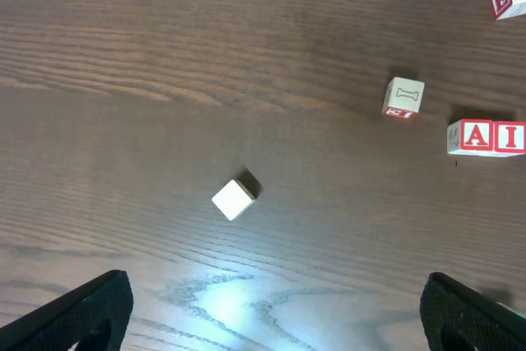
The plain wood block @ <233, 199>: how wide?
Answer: Close to 0.033 m.
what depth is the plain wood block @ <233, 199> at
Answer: 0.318 m from the camera.
